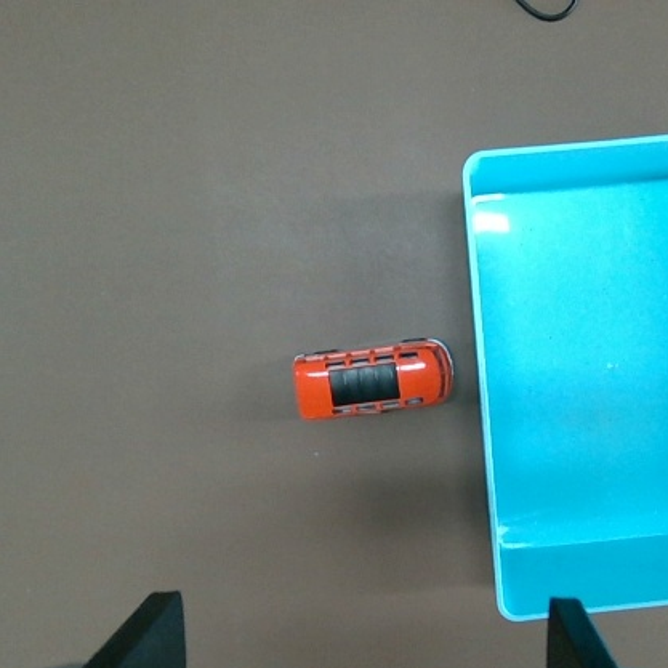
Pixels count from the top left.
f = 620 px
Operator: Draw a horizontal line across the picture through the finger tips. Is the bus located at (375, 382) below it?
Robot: no
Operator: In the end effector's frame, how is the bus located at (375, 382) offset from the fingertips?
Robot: left by 1.3 centimetres, up by 3.0 centimetres, forward by 29.2 centimetres
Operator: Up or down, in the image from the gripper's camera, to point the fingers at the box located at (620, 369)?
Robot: up
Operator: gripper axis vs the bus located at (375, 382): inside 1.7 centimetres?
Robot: no
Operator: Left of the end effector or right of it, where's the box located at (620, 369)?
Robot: right
